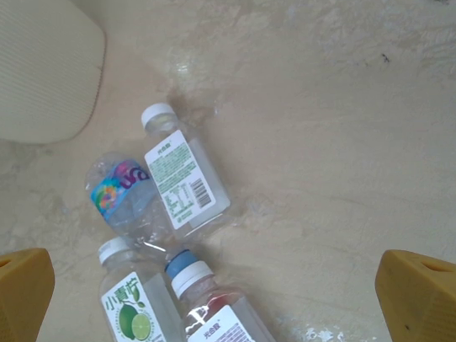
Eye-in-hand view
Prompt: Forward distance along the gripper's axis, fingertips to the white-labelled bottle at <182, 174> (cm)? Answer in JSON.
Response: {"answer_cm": 22.2}

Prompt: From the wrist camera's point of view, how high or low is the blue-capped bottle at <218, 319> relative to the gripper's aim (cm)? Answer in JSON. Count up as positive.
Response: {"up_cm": -18.8}

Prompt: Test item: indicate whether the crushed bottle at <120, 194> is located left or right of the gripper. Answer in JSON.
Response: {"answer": "left"}

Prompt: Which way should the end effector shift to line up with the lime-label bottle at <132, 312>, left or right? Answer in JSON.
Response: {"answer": "left"}

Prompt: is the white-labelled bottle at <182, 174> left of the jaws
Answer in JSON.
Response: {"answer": true}

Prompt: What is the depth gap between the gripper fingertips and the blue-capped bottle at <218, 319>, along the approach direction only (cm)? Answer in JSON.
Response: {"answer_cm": 11.7}

